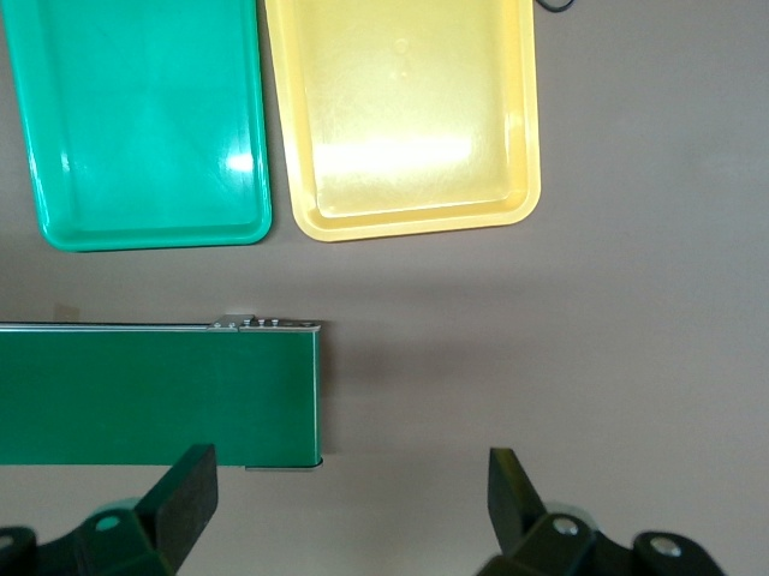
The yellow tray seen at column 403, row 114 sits forty-two centimetres from the gripper's fingertips.
